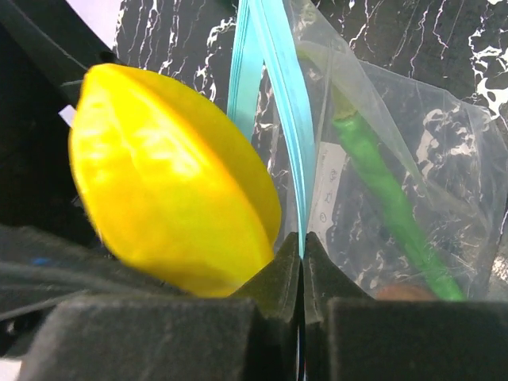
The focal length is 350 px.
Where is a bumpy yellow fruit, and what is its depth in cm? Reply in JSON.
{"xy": [178, 194], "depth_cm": 10.2}
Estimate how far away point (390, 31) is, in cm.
33.2
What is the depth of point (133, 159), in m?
0.099
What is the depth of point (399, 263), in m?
0.341
